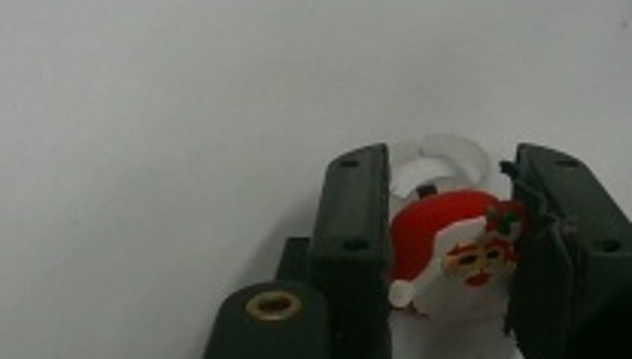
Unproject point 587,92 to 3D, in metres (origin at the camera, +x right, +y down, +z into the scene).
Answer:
(0.056, -0.018, 0.130)

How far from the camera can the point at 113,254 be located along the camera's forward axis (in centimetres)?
11.8

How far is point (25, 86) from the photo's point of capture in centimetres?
13.4

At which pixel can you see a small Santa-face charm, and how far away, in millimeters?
[460,257], 83 millimeters

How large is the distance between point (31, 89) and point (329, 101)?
0.189 feet

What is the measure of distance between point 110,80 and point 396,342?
0.247ft

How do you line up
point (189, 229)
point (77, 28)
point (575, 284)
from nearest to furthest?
point (575, 284), point (189, 229), point (77, 28)

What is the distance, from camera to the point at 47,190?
0.406 ft

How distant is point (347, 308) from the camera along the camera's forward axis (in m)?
0.074

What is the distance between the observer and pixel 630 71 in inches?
5.19

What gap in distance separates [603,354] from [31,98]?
4.41 inches

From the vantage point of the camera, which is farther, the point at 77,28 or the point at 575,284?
the point at 77,28

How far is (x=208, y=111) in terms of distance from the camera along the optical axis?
0.130 metres

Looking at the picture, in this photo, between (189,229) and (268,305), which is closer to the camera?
(268,305)

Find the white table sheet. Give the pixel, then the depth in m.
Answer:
(53, 44), 0.139 m

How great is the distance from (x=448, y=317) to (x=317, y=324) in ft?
0.112

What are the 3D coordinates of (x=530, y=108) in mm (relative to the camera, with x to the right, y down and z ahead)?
(43, -14, 128)

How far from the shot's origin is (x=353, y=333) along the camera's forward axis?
0.246 ft

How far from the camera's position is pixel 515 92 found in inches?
5.13
